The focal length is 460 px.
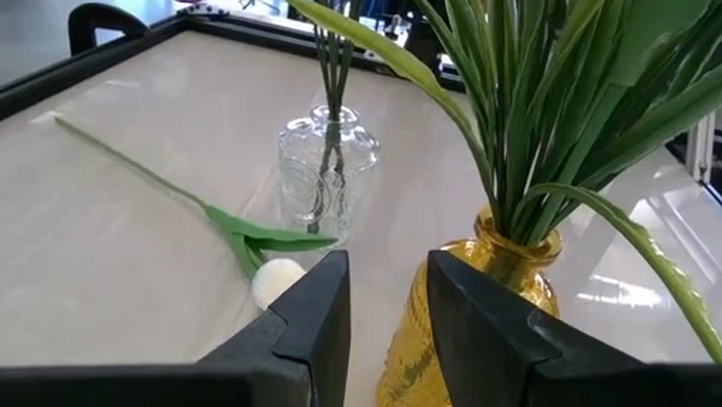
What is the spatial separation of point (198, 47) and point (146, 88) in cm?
16.1

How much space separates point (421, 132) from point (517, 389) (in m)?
0.51

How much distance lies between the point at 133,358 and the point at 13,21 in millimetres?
3277

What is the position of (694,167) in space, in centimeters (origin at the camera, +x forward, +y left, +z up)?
(59.4, -42.7, 4.6)

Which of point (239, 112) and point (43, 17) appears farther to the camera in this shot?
point (43, 17)

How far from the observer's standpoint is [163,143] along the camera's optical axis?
42.1cm

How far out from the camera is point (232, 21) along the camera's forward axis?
70.7 cm

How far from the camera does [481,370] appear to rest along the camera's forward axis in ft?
0.25

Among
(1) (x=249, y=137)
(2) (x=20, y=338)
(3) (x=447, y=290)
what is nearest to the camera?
(3) (x=447, y=290)

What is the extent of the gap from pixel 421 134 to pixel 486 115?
15.50 inches

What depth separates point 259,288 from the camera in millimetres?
271

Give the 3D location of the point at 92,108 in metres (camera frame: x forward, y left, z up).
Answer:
(0.447, 0.270, 0.096)

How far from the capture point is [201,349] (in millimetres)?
259

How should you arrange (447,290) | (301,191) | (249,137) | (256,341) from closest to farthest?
1. (256,341)
2. (447,290)
3. (301,191)
4. (249,137)

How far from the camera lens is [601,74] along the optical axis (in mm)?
136

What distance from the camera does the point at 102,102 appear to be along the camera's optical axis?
459mm

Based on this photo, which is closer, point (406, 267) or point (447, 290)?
point (447, 290)

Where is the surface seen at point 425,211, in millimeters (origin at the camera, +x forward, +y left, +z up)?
(420, -59, -7)

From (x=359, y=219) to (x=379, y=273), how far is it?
0.06 m

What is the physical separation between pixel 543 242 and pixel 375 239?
0.659 feet

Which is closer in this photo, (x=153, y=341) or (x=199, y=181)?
(x=153, y=341)

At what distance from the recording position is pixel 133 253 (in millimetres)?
306

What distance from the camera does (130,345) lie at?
25.2 cm
